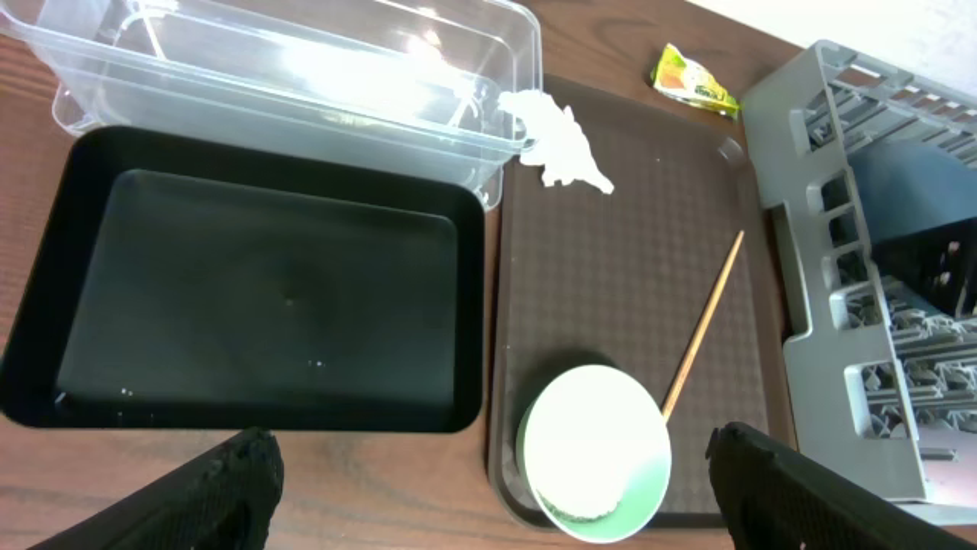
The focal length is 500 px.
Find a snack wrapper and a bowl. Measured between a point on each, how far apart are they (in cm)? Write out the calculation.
Snack wrapper: at (687, 83), depth ≈ 56.9 cm
Bowl: at (591, 443), depth ≈ 38.6 cm
Difference in the image plane ≈ 38.3 cm
Depth difference = 56.9 − 38.6 = 18.3 cm
Straight-line distance = √(difference in the image plane² + depth difference²) = √(38.3² + 18.3²) = 42.4 cm
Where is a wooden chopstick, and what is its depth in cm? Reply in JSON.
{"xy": [735, 251], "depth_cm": 52.1}
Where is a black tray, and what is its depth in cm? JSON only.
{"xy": [252, 297], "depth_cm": 34.9}
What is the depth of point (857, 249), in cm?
45.6
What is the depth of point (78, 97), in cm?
31.2
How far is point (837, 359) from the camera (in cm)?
45.5
